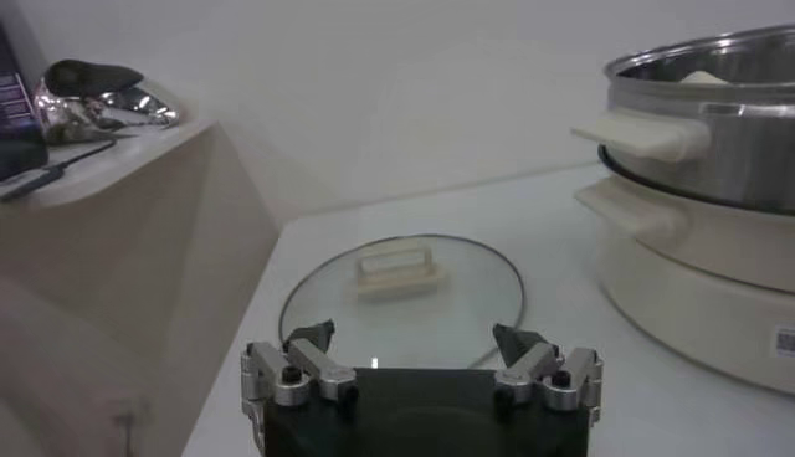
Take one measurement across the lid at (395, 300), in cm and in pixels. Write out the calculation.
Physical size ≈ 28.2 cm
Edge pixels: (289, 299), (523, 303)
Size in pixels = √((523 - 289)² + (303 - 299)²) = 234 px
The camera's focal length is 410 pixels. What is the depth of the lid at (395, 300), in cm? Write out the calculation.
Depth = focal length × physical size / size in pixels = 410 × 28.2 / 234 = 49.4 cm
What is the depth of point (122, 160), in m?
0.431
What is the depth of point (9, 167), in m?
0.414
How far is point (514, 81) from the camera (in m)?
0.663
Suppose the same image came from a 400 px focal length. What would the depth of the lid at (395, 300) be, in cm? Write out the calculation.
Depth = focal length × physical size / size in pixels = 400 × 28.2 / 234 = 48.2 cm
